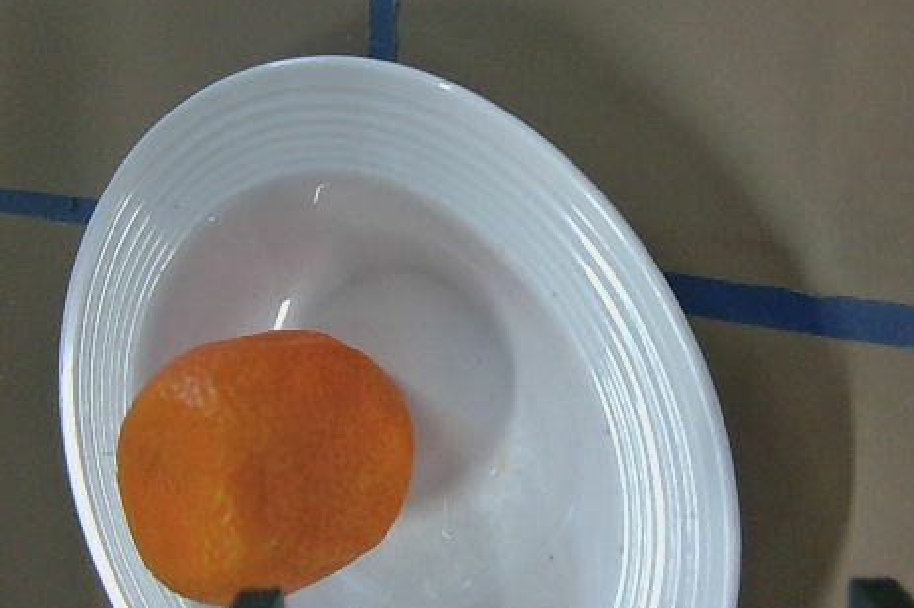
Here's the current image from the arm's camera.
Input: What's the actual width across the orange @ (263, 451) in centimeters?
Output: 7.7 centimetres.
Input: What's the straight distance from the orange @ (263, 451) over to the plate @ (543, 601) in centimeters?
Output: 8.7 centimetres.
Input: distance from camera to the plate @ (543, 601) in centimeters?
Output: 24.7 centimetres.
